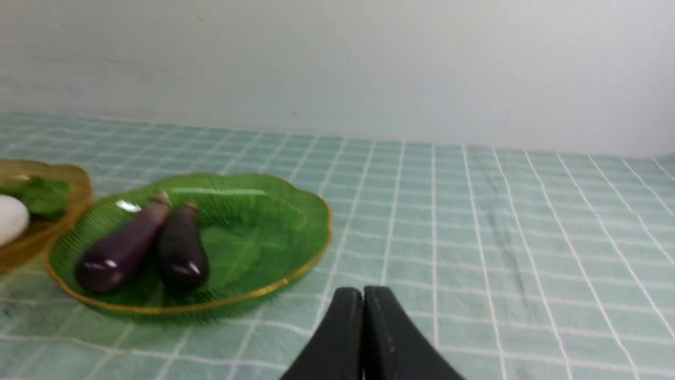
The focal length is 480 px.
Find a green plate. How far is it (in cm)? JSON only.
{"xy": [263, 218], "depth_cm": 52.8}
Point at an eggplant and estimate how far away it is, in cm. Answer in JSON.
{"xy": [111, 260], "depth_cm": 39.2}
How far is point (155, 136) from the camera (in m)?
0.776
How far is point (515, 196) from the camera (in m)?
0.612
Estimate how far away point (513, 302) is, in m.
0.420
